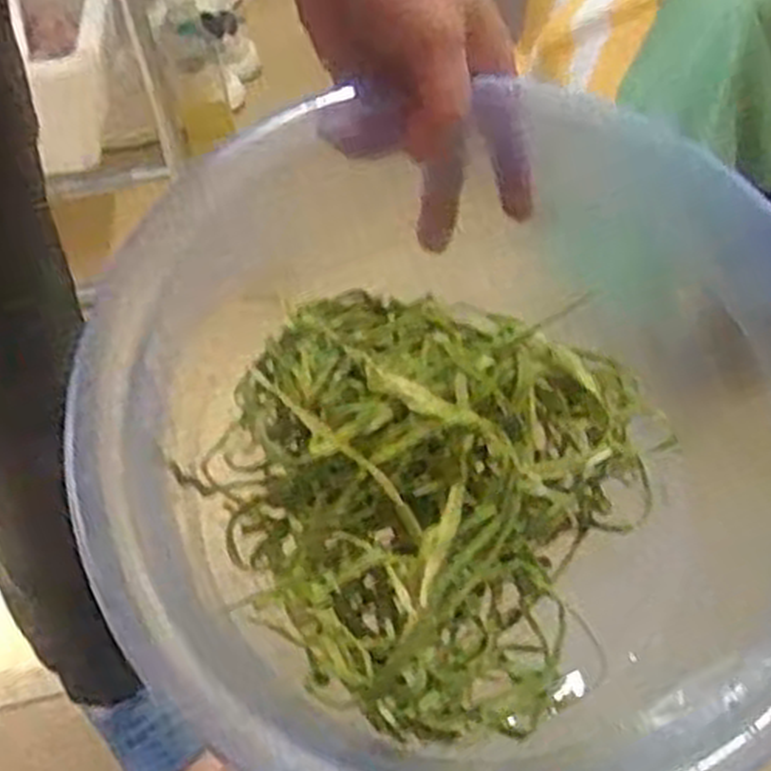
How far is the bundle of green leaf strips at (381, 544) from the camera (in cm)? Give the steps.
Edges: (177, 482), (651, 482)
True span ~ 22.0 cm
Apparent span = 651 - 177 = 474 px
Focal length ~ 980 px
Depth = focal length * true span / apparent span = 980 * 22.0 / 474 = 45.5 cm
